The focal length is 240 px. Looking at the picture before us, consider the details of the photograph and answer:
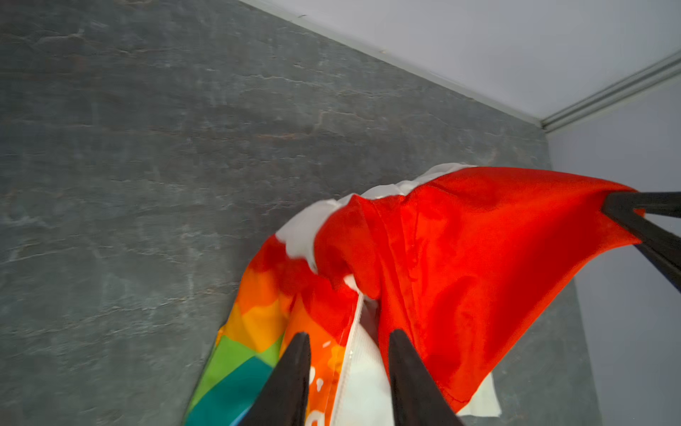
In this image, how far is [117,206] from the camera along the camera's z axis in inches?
9.47

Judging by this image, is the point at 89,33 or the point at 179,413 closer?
the point at 179,413

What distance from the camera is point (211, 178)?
28.0 cm

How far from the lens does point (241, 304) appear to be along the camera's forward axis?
239mm

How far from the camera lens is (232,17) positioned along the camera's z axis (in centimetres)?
33.3

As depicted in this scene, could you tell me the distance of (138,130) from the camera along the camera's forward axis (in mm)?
261

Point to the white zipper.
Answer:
[354, 325]

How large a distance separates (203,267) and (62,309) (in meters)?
0.110

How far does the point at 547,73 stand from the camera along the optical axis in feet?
1.673

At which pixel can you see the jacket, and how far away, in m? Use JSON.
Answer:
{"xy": [460, 258], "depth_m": 0.230}

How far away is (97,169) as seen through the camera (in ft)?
0.788

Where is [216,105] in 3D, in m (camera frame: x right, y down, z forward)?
(-0.160, -0.122, 0.300)

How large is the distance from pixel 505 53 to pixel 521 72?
7.5 centimetres

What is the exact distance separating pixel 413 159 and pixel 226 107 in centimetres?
29.2

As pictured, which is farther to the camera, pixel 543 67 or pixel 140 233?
pixel 543 67

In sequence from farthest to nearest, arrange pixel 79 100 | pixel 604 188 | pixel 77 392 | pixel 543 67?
1. pixel 543 67
2. pixel 79 100
3. pixel 77 392
4. pixel 604 188

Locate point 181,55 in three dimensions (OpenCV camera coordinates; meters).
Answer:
(-0.202, -0.179, 0.295)

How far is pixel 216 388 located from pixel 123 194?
0.203 m

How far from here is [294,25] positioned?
37.1cm
